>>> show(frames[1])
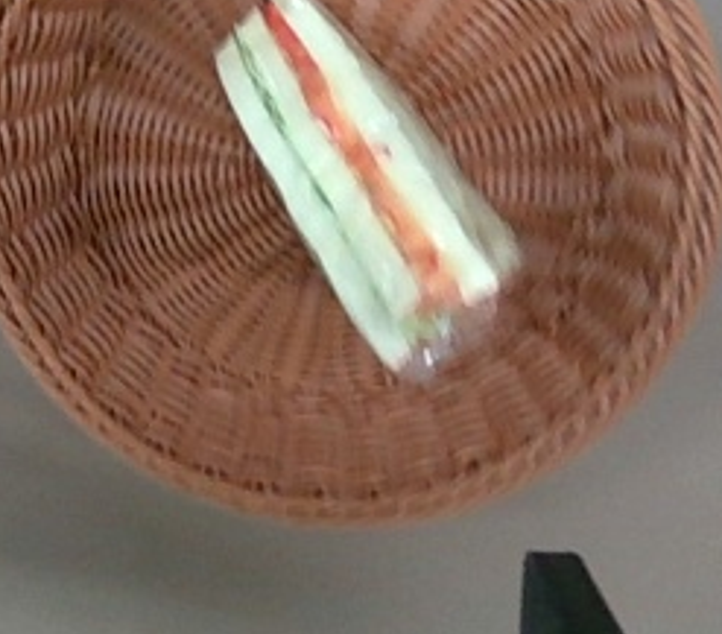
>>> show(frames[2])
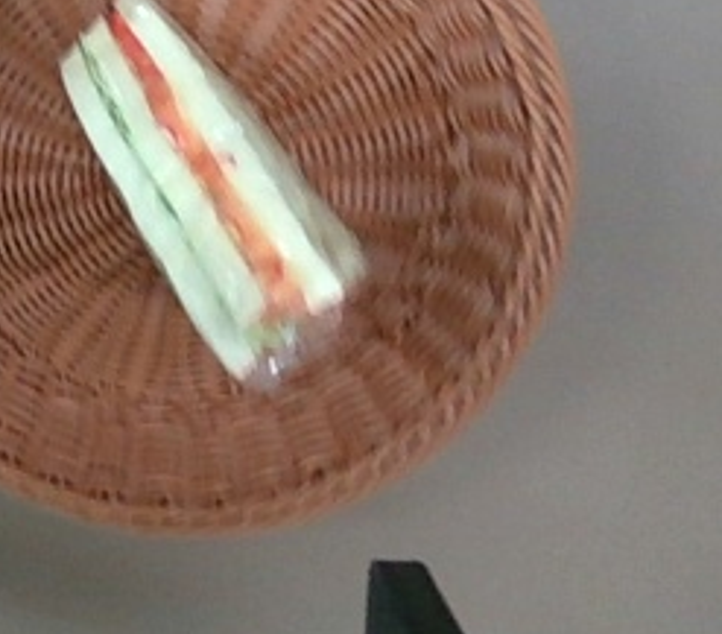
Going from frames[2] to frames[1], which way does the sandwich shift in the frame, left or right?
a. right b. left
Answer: a. right
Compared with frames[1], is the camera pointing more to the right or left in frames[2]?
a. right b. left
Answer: a. right
